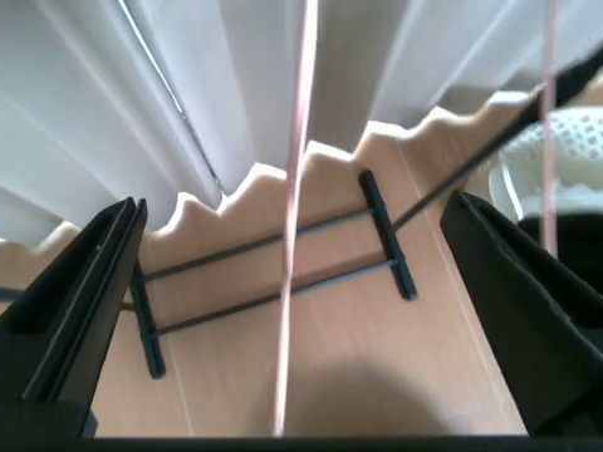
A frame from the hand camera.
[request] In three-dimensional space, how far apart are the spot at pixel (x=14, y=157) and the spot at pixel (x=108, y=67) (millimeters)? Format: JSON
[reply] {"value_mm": 299}
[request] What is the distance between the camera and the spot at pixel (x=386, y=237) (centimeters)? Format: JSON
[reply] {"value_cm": 124.1}
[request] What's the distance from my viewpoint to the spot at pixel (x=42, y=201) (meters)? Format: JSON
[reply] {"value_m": 0.908}
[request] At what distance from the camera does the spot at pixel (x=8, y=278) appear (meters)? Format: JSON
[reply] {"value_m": 1.174}
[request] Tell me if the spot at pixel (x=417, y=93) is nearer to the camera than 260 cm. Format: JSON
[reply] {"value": true}
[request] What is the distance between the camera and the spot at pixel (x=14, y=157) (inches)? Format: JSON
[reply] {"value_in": 27.9}
